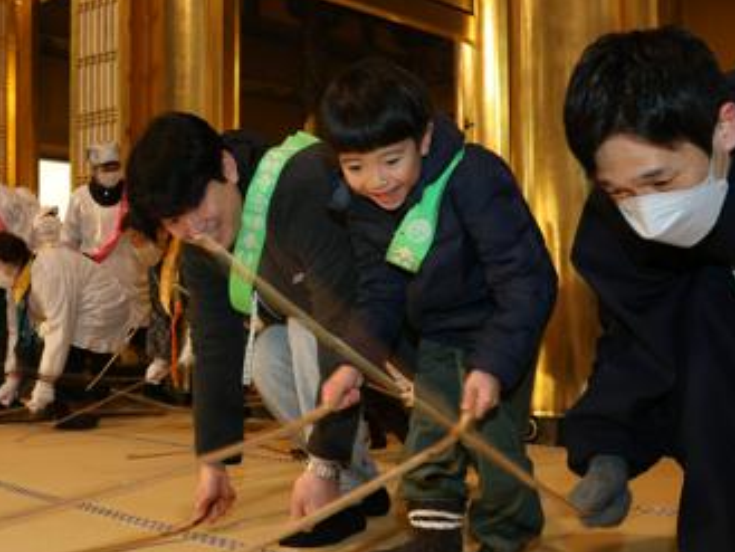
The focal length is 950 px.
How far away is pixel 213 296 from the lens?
1.71m

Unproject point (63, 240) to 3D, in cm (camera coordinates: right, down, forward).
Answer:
(-130, -15, 401)

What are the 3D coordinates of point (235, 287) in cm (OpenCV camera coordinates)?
(-23, 2, 165)

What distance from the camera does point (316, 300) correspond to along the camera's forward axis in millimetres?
1575

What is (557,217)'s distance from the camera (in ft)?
10.4

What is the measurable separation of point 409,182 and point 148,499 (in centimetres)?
103

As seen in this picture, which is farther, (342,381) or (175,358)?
(175,358)

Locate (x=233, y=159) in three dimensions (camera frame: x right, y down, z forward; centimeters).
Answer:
(-24, -20, 168)

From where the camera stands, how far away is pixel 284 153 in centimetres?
165

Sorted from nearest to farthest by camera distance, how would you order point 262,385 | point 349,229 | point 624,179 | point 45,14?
1. point 624,179
2. point 349,229
3. point 262,385
4. point 45,14

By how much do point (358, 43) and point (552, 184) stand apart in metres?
7.06

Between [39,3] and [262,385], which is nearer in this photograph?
[262,385]

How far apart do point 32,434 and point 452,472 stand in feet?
7.72

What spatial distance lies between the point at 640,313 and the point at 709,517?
274mm

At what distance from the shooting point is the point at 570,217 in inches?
124

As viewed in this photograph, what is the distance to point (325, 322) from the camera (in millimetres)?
1550

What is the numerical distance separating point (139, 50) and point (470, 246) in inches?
151

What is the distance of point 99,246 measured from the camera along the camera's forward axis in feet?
13.0

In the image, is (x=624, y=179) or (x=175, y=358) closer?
(x=624, y=179)

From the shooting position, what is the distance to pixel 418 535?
141cm

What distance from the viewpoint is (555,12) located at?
3.21 m

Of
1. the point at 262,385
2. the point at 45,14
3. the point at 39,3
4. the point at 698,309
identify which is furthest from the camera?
the point at 45,14

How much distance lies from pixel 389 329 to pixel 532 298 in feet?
0.83
